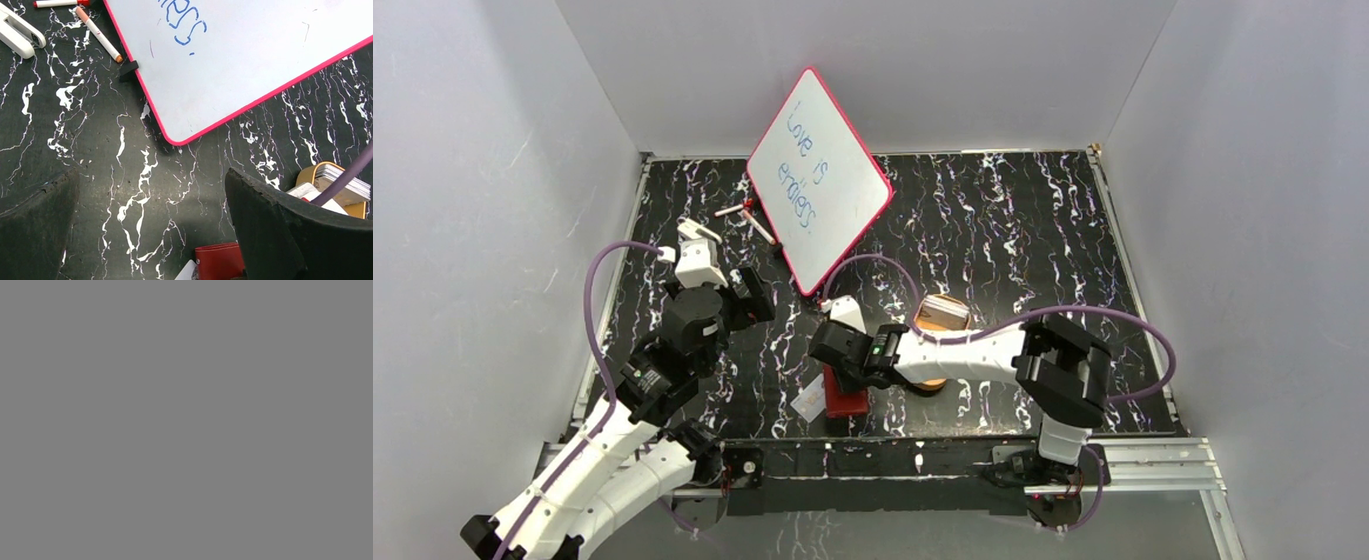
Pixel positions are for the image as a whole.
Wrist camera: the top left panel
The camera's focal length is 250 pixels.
| sensor-to-orange-tan tray located at column 313, row 169 distance | 402 millimeters |
| the orange-tan tray located at column 313, row 169 lateral position vs fingertips | 256 millimeters to the right |
| the whiteboard located at column 263, row 52 lateral displacement relative to the gripper | 130 millimeters to the right |
| the whiteboard located at column 263, row 52 range from camera | 299 millimeters |
